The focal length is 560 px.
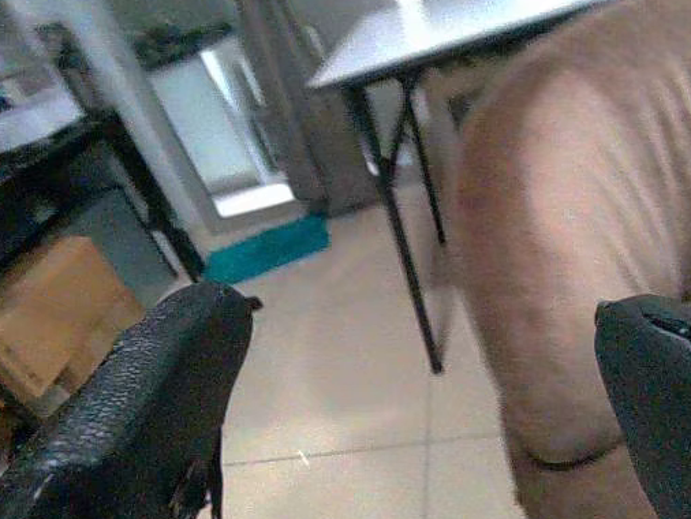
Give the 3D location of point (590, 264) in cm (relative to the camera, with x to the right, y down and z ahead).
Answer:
(24.2, 0.5, 53.4)

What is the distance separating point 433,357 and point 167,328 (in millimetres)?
1165

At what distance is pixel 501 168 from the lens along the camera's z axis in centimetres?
55.3

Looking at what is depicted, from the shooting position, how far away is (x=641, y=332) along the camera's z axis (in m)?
0.082

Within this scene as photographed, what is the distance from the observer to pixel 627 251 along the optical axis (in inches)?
23.07

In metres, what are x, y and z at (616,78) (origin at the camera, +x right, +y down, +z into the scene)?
(0.310, -0.207, 0.621)

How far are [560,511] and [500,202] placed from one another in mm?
317

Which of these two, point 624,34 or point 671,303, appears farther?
point 624,34

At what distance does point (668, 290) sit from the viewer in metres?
0.649

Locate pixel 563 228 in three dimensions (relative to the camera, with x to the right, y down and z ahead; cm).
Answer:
(21.1, -3.0, 52.7)

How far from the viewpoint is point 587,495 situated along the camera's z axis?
1.755 feet

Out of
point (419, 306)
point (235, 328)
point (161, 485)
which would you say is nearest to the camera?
point (161, 485)

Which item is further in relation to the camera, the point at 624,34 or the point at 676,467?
the point at 624,34

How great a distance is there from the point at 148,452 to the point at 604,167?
2.015ft

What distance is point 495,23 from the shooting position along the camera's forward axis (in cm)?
84.0

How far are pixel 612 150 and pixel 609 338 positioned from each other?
0.580m

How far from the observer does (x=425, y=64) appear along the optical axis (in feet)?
2.856

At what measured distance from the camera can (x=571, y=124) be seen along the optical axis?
0.589 meters

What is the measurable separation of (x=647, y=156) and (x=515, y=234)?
23.0cm

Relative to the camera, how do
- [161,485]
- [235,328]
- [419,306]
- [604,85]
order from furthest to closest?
[419,306] → [604,85] → [235,328] → [161,485]

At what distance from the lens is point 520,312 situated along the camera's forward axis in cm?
48.7

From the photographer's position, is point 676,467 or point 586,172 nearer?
point 676,467

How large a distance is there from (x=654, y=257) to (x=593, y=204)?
0.423 feet
